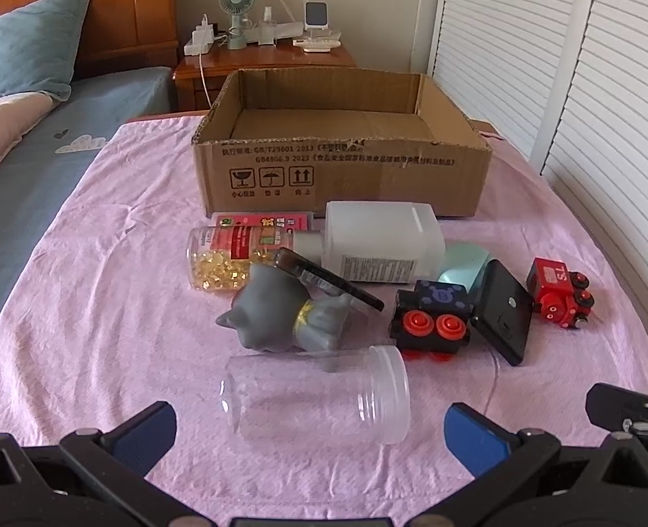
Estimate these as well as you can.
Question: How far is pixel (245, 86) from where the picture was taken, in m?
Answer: 0.498 metres

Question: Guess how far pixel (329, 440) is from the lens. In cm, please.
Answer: 20.4 centimetres

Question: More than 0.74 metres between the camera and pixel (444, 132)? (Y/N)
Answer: N

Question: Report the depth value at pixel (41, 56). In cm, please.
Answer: 77.0 centimetres

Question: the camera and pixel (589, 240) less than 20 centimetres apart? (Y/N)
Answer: N

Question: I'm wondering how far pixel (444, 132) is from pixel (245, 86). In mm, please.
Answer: 257 millimetres

